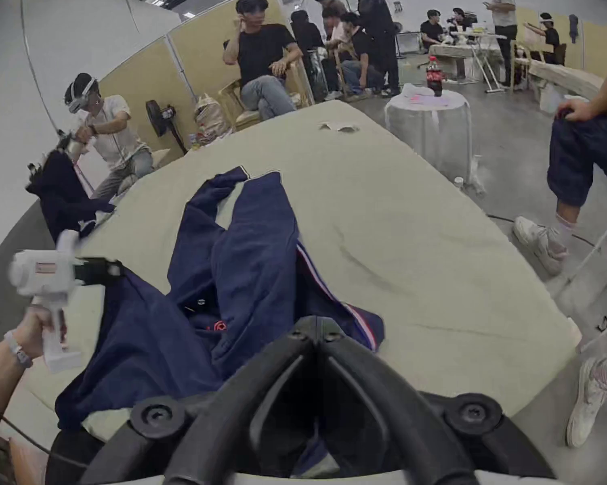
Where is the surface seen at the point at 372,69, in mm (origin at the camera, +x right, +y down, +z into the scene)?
(783, -1995, 2068)

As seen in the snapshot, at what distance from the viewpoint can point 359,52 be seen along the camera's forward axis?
1957 millimetres

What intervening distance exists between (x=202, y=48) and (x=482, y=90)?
308.3cm

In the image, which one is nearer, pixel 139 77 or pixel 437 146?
pixel 437 146

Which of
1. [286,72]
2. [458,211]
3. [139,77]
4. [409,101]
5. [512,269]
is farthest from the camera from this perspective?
[139,77]

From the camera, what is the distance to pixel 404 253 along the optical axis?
0.279m

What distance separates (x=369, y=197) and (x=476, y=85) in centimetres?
328.0

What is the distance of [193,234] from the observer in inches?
16.09

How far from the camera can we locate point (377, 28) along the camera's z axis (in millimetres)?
1650

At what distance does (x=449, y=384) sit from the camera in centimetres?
16.3

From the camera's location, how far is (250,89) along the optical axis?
123.5 centimetres

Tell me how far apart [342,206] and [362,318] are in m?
0.209

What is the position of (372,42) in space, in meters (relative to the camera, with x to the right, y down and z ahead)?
(0.748, -2.204, 1.805)

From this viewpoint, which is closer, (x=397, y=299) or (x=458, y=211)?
(x=397, y=299)

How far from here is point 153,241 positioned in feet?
1.658

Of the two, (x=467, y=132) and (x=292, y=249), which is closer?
(x=292, y=249)

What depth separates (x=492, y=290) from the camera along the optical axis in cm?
20.3

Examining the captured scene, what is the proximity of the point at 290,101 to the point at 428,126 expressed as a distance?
815mm

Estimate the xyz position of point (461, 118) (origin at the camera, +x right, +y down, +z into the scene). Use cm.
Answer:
(59.5, -45.6, 64.2)

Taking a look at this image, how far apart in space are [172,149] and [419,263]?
2.231m

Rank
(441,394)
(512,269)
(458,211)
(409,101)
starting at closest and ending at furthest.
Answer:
(441,394)
(512,269)
(458,211)
(409,101)

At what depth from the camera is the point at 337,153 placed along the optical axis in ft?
1.693

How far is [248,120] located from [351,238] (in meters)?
1.387
